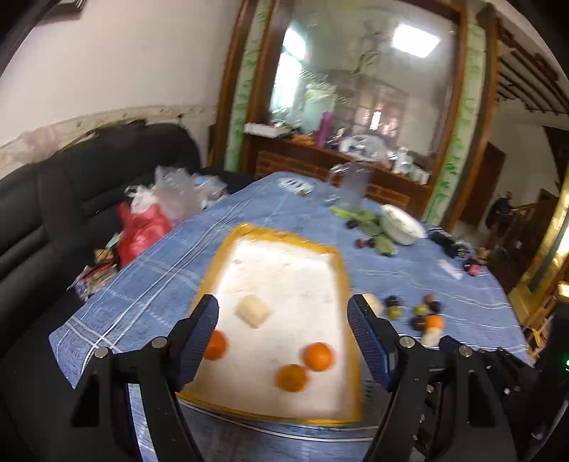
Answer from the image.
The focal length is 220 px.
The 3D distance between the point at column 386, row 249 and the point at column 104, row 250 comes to 95.2 centimetres.
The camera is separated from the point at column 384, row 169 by 112.1 centimetres.
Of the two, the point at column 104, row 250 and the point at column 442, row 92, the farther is the point at column 442, row 92.
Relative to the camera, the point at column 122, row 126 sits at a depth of 79.2 centimetres.
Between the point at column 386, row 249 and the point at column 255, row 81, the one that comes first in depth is the point at column 386, row 249.
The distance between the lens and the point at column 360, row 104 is 113.8 centimetres.
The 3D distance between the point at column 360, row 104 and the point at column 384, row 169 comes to 46.8 centimetres.
